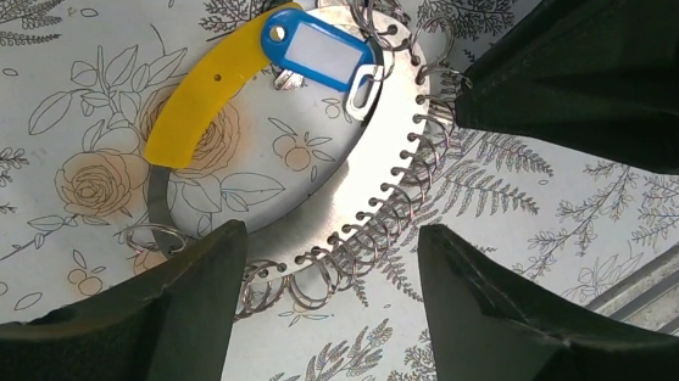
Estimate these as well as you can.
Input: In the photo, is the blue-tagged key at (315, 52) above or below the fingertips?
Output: Above
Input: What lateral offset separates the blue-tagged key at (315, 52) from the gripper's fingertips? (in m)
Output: Left by 0.006 metres
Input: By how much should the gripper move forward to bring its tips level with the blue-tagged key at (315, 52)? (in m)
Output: 0.071 metres
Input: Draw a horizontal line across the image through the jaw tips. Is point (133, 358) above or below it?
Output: Below
